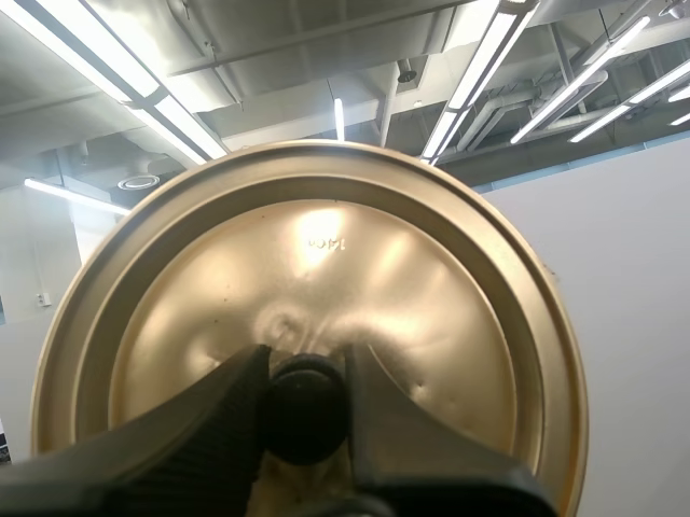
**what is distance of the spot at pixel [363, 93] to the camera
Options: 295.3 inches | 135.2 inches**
135.2 inches

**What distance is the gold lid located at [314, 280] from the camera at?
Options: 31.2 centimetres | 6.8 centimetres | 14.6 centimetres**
14.6 centimetres

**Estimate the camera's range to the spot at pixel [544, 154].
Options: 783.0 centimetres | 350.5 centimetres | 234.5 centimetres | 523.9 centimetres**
523.9 centimetres

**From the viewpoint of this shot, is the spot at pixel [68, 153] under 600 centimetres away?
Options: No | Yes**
Yes

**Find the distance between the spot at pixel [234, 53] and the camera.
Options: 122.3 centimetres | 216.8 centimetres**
216.8 centimetres

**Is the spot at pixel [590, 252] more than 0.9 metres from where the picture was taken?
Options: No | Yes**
No

